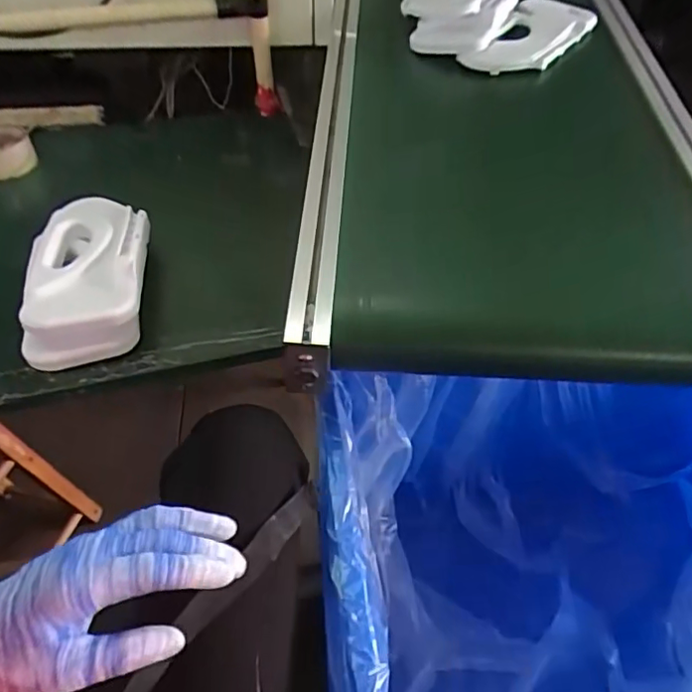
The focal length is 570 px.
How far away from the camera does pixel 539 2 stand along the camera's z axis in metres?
0.894

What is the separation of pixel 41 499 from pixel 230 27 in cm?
109.5

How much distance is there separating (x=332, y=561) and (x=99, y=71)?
38.23 inches

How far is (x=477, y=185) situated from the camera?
1060mm

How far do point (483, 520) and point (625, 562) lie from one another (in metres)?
0.258

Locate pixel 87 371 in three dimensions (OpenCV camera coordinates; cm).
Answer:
(-27.1, 2.7, 59.7)

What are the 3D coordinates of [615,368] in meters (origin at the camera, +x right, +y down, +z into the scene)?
(0.259, 0.022, 0.542)

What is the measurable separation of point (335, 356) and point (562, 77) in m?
0.642

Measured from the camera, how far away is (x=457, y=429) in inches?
30.23

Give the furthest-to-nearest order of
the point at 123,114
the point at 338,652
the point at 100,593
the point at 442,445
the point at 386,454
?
the point at 123,114
the point at 442,445
the point at 386,454
the point at 338,652
the point at 100,593

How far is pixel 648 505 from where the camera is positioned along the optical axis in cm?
91.6

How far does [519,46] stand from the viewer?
84.1cm

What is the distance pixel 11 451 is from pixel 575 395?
96.2 centimetres

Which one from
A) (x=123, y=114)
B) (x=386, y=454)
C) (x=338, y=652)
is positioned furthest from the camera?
(x=123, y=114)

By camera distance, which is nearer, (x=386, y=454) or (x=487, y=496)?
(x=386, y=454)

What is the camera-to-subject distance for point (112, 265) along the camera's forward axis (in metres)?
0.619

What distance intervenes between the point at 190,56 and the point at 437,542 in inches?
49.72

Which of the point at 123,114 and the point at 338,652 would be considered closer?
the point at 338,652

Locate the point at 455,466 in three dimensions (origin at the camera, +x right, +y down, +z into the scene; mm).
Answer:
(162, 178, 840)

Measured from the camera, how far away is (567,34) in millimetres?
838

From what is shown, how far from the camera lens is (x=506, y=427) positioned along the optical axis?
2.646ft

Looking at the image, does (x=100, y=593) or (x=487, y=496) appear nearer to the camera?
(x=100, y=593)

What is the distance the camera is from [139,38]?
939mm
